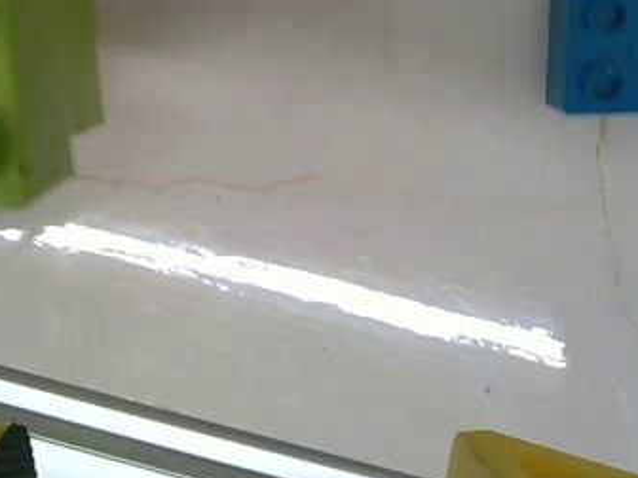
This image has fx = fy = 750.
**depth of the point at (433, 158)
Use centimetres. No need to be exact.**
21

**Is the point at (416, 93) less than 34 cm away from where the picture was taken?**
Yep

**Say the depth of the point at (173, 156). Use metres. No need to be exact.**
0.22

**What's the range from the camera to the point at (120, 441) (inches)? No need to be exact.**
10

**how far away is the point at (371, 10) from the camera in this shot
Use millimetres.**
202

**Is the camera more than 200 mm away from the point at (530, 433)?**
Yep

